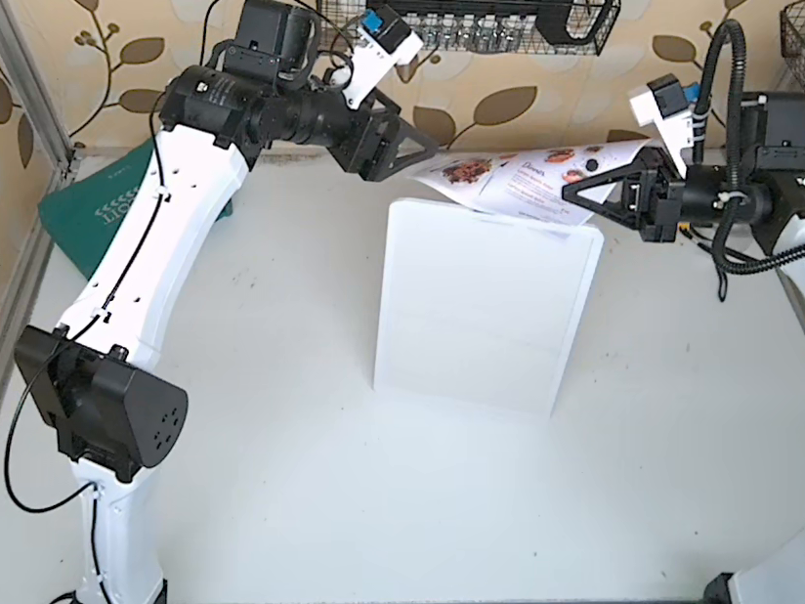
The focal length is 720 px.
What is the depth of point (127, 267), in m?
0.511
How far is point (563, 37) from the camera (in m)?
0.896
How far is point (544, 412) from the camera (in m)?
0.910
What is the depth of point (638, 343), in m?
1.003
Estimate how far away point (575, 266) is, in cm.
77.3
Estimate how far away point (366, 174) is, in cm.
68.8
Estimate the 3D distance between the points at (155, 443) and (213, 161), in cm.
21.6
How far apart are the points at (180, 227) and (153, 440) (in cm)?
16.1
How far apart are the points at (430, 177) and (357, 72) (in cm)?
16.6
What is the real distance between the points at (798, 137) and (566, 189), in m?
0.206
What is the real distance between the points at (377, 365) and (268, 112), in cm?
44.9
